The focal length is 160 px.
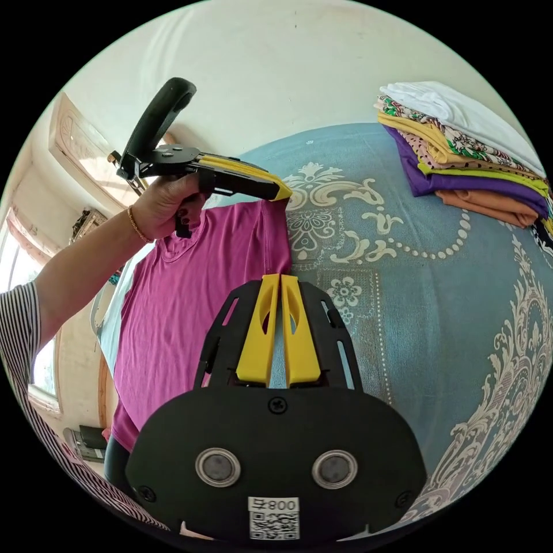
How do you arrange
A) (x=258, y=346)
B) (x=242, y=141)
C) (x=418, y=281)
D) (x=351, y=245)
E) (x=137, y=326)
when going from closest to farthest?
(x=258, y=346)
(x=418, y=281)
(x=351, y=245)
(x=137, y=326)
(x=242, y=141)

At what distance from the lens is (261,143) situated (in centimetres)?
45.1

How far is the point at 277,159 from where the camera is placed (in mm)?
336

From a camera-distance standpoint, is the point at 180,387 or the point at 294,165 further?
the point at 294,165

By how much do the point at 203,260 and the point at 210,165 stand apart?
174 millimetres

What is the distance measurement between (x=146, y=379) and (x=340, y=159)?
562mm

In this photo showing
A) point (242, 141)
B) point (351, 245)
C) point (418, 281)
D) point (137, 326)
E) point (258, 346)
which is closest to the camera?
point (258, 346)

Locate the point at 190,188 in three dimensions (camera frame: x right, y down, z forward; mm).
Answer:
(-83, -89, 126)

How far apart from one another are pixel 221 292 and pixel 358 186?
255mm

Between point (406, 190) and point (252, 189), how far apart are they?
214 millimetres

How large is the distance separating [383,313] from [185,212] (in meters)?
0.23

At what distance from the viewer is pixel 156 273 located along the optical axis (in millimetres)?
345

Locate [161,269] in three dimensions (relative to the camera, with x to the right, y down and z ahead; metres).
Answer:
(-0.290, -0.030, 0.341)

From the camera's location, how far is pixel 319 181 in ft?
0.78

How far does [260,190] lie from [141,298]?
1.338ft

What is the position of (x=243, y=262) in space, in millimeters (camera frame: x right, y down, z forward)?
(-48, -27, 224)

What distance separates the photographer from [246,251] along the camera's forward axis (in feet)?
0.75

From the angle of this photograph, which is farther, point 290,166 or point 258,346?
point 290,166

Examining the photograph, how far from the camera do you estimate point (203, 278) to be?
0.25m

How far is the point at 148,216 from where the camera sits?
5.28 inches

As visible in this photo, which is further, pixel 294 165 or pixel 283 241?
pixel 294 165

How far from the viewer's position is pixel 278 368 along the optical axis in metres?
0.14

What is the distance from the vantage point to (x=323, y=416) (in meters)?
0.04
